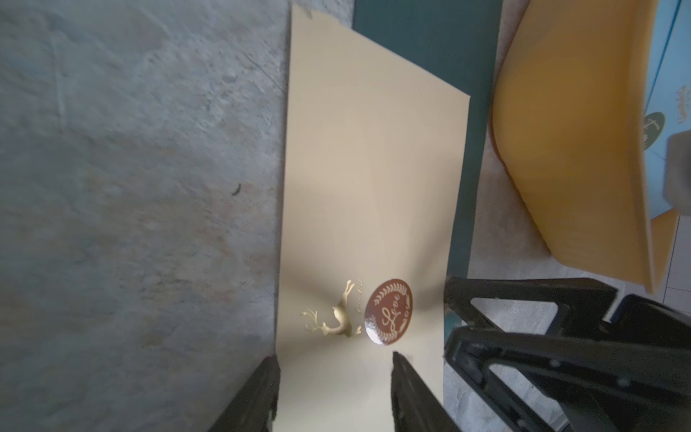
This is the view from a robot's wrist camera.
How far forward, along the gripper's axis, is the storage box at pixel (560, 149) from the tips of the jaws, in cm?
7.2 centimetres
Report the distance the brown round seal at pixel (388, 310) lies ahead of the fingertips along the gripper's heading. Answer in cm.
3.1 centimetres
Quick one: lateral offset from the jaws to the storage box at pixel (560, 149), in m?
Right by 0.121 metres
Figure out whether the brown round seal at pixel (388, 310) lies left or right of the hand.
Right
